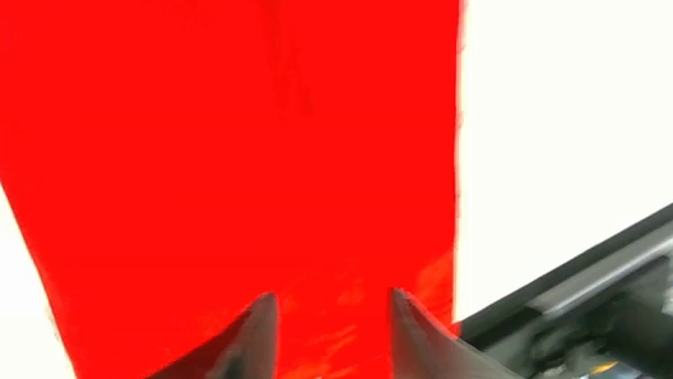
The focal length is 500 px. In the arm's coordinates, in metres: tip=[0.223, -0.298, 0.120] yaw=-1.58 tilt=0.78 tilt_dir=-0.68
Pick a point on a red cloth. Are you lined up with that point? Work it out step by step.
Red cloth: at (214, 114)
Spot straight below the gripper: (214, 225)
Gap right in the picture ≈ 0.004 m
Gap up in the picture ≈ 0.051 m
Picture right, in the arm's axes = (cos(yaw), sin(yaw)) = (cos(-1.58), sin(-1.58)) = (-0.009, -1.000)
Picture up, in the arm's axes = (-sin(yaw), cos(yaw)) = (1.000, -0.009)
Move = gap right * picture right + gap up * picture up = 0.004 * (-0.009, -1.000) + 0.051 * (1.000, -0.009) = (0.051, -0.004) m
Target = tip + move = (0.223, -0.298) + (0.051, -0.004) = (0.274, -0.302) m
Length of the move = sqrt(0.051^2 + (-0.004)^2) = 0.051 m
Lined up (within 0.02 m)? 0.051 >= 0.02, so no
